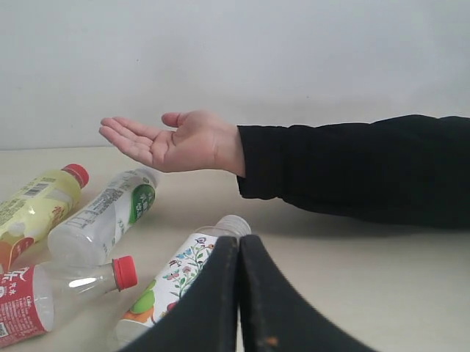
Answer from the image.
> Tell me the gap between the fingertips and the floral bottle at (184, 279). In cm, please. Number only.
20.8
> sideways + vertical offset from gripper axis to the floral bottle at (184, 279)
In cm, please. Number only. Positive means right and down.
-4.2, 13.0
